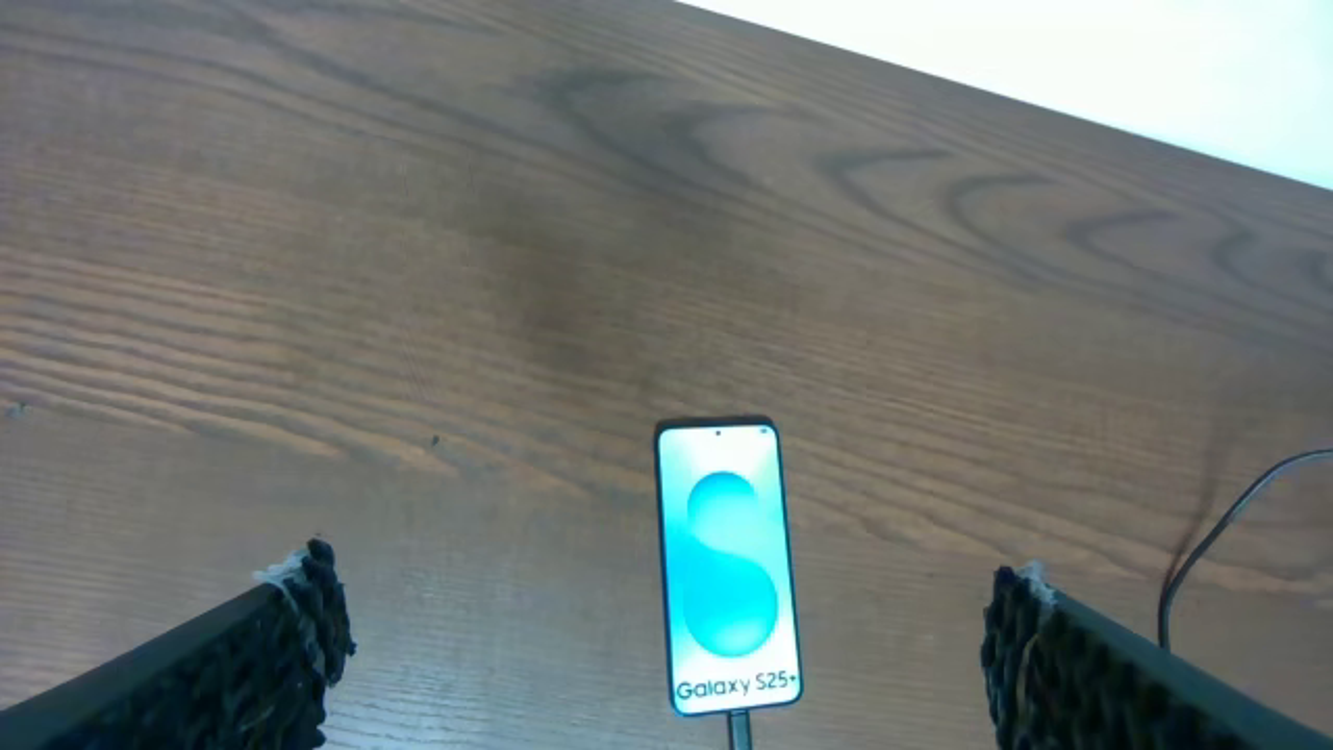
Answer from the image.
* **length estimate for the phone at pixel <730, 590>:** 0.16 m
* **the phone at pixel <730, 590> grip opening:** 0.08 m
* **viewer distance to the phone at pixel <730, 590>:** 0.38 m
